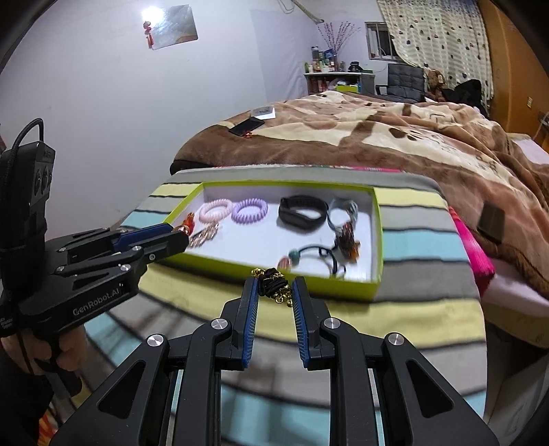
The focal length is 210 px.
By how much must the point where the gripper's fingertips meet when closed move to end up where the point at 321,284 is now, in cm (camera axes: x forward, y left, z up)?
(5.0, -4.2, -1.2)

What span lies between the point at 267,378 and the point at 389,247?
18.7 cm

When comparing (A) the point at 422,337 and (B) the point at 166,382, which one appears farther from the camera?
(A) the point at 422,337

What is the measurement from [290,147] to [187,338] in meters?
0.615

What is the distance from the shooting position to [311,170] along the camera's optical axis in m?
0.369

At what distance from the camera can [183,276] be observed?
0.774 ft

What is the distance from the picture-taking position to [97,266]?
0.094 m

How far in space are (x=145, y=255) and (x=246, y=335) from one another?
10.0 centimetres

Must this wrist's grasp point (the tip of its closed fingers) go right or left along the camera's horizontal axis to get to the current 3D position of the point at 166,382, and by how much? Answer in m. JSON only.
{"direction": "left", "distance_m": 0.037}

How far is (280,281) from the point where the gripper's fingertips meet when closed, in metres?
0.010

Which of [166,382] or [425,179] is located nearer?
[166,382]

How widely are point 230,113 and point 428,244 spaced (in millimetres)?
1830

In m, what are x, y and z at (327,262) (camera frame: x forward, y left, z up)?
(0.218, -0.058, -0.035)

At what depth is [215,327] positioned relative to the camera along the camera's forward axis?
2.90 inches

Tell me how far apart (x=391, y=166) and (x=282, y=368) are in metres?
0.547

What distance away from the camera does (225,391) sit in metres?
0.135

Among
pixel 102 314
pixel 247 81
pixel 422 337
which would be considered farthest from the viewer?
pixel 247 81

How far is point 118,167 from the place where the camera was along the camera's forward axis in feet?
3.693

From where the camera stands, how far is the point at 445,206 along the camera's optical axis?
0.811 feet

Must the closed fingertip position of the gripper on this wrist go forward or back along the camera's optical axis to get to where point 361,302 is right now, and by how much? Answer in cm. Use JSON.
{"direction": "forward", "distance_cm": 4.7}

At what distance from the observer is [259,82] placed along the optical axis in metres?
1.660

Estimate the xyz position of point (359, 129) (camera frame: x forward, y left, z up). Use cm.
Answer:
(69.6, -33.1, 38.8)

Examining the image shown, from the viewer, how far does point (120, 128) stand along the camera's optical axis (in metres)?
1.022

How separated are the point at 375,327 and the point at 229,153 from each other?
27.11 inches

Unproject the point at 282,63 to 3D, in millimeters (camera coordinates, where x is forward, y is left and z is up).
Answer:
(1724, -95, 1774)

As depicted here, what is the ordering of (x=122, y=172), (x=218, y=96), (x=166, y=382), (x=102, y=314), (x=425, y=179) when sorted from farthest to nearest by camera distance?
(x=218, y=96) → (x=122, y=172) → (x=425, y=179) → (x=102, y=314) → (x=166, y=382)
